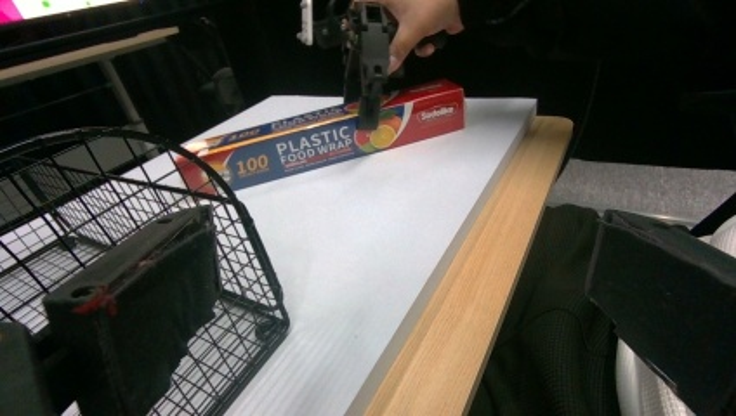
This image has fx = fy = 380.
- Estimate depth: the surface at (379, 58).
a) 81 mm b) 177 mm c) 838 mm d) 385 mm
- d) 385 mm
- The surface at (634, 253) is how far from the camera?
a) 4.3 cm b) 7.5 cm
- b) 7.5 cm
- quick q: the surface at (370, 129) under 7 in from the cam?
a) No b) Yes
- a) No
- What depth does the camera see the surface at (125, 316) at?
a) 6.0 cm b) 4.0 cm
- a) 6.0 cm
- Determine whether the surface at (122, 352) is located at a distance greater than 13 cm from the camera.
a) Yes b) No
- b) No
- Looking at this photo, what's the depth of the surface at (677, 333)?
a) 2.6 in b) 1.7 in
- a) 2.6 in
